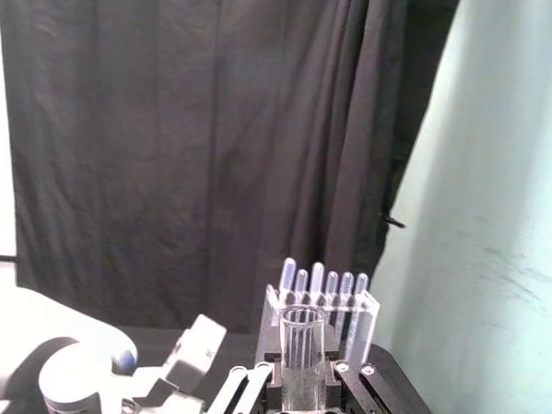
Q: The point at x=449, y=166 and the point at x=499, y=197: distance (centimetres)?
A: About 24.6 cm apart.
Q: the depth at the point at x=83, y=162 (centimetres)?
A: 120.8 cm.
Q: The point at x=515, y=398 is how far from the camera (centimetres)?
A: It's about 75.4 cm away.
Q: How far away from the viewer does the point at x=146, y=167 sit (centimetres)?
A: The depth is 118.8 cm.
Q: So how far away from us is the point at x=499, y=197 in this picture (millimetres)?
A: 861 mm.
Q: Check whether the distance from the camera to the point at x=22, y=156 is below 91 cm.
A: no
